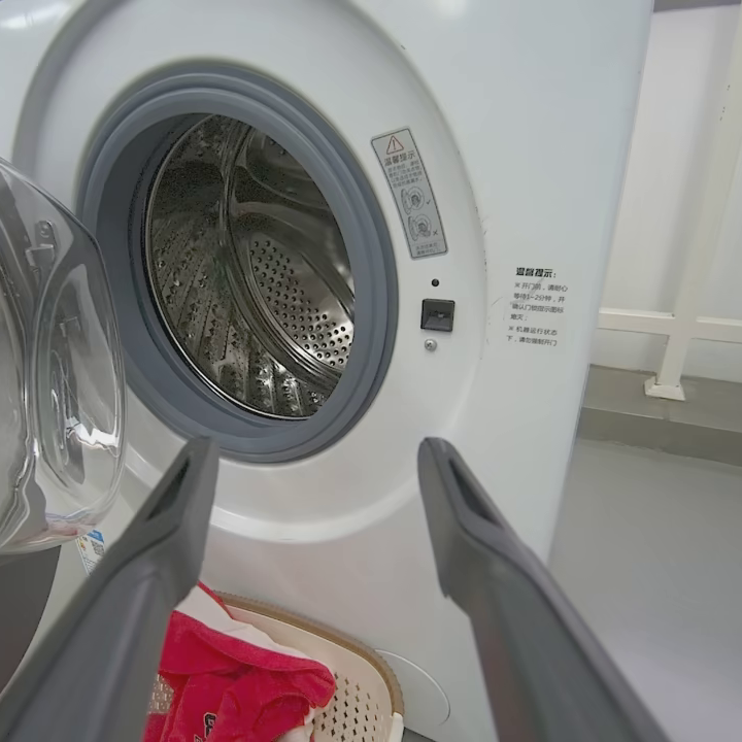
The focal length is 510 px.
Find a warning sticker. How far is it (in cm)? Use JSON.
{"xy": [396, 147], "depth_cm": 31.5}
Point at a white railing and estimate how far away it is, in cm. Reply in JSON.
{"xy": [679, 323], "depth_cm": 93.0}
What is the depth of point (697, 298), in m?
0.911
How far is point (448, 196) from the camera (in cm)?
31.1
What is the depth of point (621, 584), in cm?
69.4
